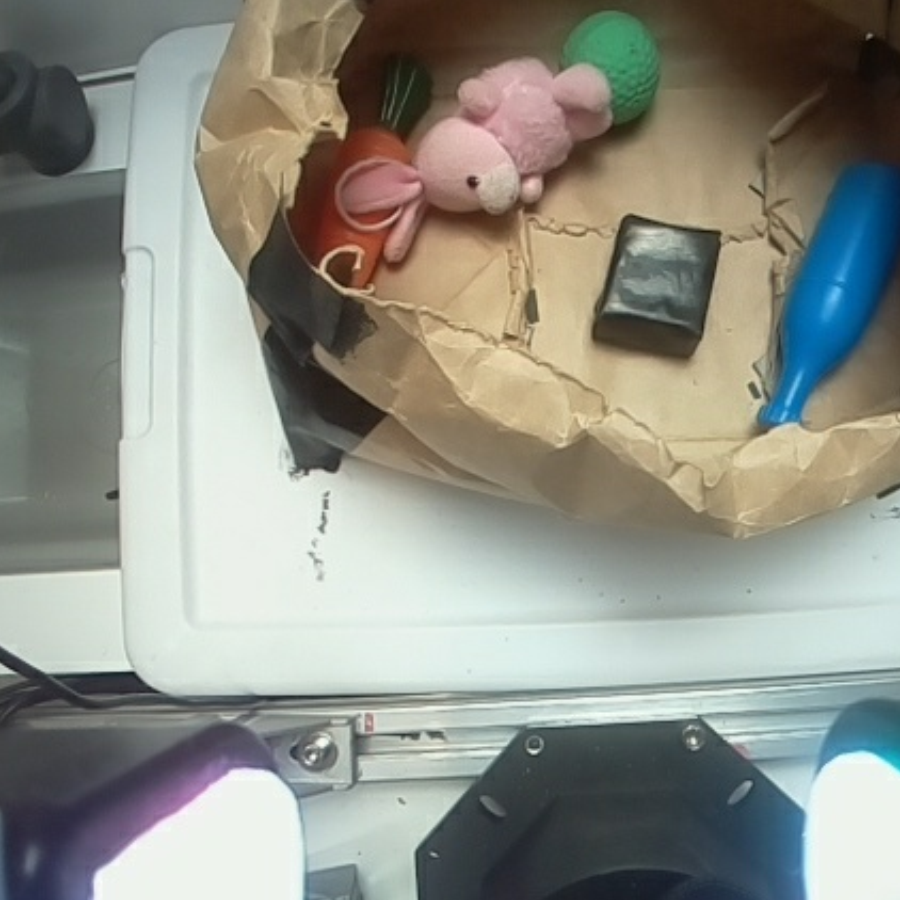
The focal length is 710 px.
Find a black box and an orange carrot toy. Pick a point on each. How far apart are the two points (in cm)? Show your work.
Black box: at (657, 280), depth ≈ 26.8 cm
Orange carrot toy: at (374, 152), depth ≈ 26.7 cm
Difference across the image ≈ 12.0 cm
Depth difference = 26.8 - 26.7 = 0.1 cm
Distance = sqrt(difference across the image^2 + depth difference^2) = sqrt(12.0^2 + 0.1^2) = 12.0 cm
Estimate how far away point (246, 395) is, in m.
0.289
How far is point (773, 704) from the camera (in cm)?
27.6
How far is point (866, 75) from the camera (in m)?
0.279
